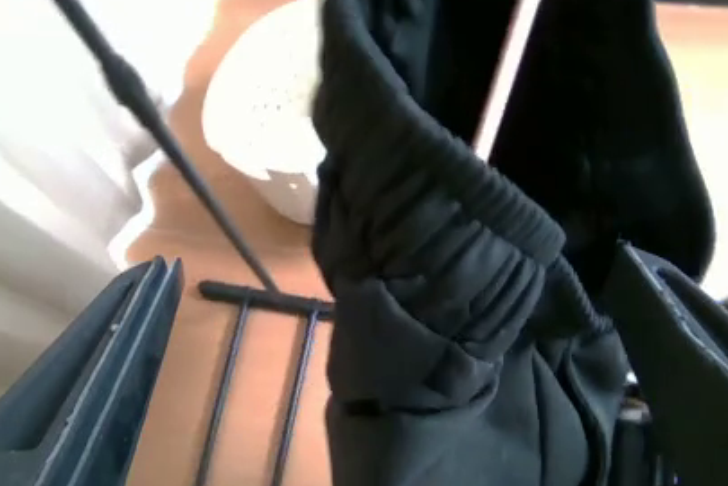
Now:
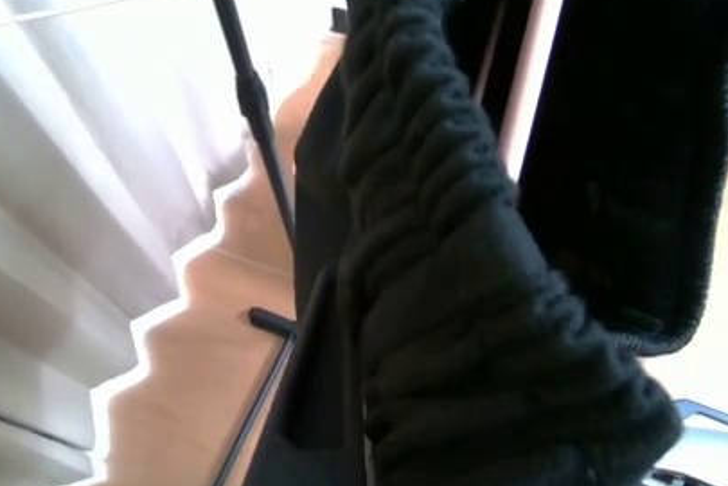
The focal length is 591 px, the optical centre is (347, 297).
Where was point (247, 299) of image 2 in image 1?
[193, 274]
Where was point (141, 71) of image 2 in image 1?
[19, 65]
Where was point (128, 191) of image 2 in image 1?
[42, 193]
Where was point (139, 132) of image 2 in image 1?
[35, 130]
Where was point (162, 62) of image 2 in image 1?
[40, 49]
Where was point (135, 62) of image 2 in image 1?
[10, 57]
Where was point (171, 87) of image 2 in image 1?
[58, 74]
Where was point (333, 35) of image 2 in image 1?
out of view
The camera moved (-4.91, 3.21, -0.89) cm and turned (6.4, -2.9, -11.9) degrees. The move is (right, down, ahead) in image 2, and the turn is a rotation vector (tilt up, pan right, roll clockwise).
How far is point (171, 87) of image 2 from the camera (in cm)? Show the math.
Same point in image 1: (58, 74)
Lens distortion: small
Without the rotation = (58, 74) rotated by (-6.4, 2.9, 11.9) degrees = (146, 102)
Shift in x = 146 - 171 = -25 px
Pixels from centre = 146 - 347 = -201 px
Depth = (focal length * move right - pixels from centre * move ahead) / shift = (591 * (-4.91) - (-201) * (-0.89)) / (-25) = (-2901.81 - 178.89) / (-25) = -3080.7 / (-25) = 123.2 cm
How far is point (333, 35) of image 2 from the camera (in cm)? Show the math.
Same point in image 1: out of view, so can't triangulate
Estimated depth: about 184.7 cm
